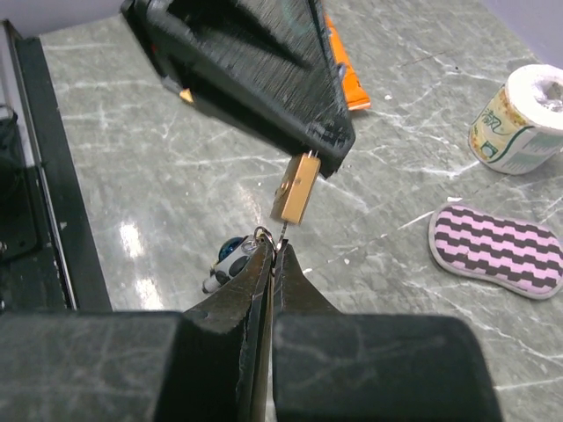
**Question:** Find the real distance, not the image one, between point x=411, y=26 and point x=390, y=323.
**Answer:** ~649 mm.

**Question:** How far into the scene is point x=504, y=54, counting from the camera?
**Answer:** ~550 mm.

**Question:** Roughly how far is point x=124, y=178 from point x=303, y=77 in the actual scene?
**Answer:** ~370 mm.

